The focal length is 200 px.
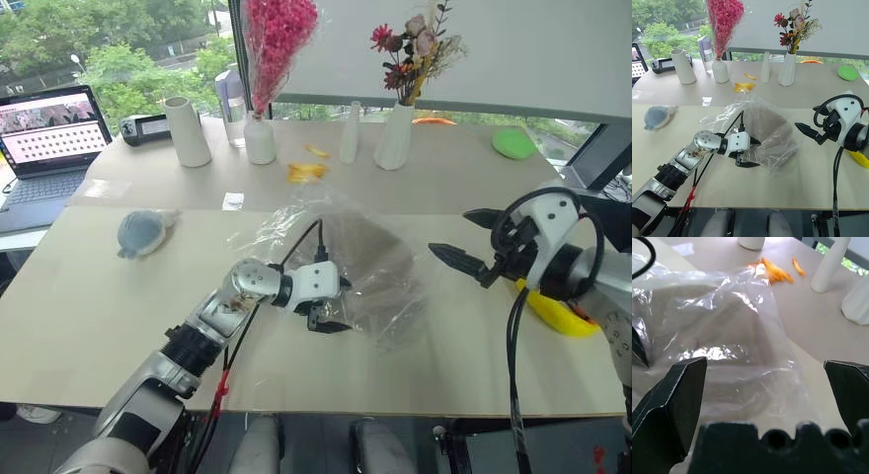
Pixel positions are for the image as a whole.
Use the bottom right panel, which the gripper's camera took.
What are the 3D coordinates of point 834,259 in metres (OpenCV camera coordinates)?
(0.158, -0.180, 0.357)

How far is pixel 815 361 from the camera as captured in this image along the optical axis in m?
0.254

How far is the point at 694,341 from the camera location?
9.08 inches

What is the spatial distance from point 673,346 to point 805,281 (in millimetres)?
309

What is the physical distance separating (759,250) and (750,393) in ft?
1.290

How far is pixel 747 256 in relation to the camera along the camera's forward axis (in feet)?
1.407

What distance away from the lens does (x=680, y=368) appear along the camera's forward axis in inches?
2.93

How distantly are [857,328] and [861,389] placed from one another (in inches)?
12.17

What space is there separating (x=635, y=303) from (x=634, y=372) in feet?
0.305

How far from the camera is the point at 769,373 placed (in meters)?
0.220

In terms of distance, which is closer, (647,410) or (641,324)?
(647,410)

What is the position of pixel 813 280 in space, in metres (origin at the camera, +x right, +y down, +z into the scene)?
(0.127, -0.153, 0.389)

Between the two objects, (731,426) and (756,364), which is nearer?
(731,426)

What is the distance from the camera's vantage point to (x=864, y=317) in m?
0.347

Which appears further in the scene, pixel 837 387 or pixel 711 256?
pixel 711 256

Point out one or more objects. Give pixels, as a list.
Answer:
- bag [721, 336]

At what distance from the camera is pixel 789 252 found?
48.6 centimetres

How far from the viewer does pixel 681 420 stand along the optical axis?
0.065 meters
